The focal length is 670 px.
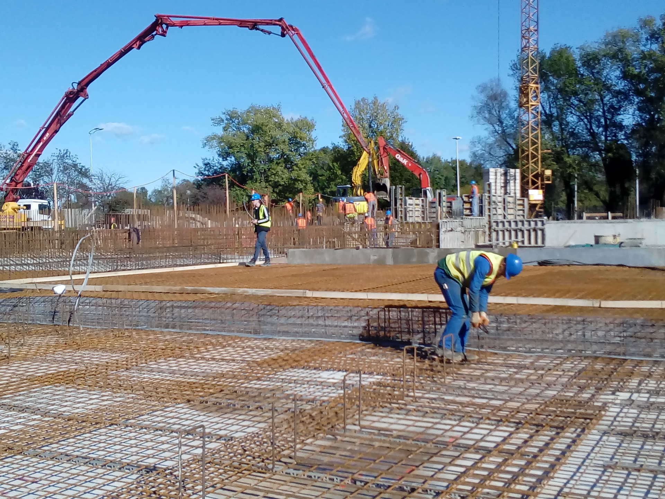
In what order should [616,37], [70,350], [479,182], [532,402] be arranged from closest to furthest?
1. [532,402]
2. [70,350]
3. [616,37]
4. [479,182]

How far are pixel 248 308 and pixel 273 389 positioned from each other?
263cm

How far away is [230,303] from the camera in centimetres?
746

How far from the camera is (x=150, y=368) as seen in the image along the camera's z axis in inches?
225

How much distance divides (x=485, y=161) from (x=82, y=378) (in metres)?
40.3

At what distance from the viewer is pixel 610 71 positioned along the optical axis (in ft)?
125

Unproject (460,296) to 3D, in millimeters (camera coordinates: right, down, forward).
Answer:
(1058, 392, 5534)

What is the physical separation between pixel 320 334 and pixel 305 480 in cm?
384

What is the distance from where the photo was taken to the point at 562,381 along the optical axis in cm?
492

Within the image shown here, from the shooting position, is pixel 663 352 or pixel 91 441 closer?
pixel 91 441

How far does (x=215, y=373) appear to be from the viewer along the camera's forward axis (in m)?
5.47

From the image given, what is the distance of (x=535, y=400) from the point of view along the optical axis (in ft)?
14.4

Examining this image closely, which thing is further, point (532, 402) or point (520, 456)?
point (532, 402)

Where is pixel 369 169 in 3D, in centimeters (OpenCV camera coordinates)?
(213, -455, 3826)

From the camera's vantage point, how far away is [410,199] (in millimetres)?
25445

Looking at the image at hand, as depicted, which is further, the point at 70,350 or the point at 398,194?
the point at 398,194

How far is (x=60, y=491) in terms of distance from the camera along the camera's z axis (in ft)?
9.91

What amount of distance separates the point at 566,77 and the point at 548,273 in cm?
3066

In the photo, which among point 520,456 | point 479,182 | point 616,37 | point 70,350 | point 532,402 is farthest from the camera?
point 479,182

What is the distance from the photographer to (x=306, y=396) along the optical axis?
466 cm

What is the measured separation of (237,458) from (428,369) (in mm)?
2302

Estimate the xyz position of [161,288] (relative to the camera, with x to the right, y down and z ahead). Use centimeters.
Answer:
(-225, 52, 886)

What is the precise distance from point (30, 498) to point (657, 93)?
37729 mm
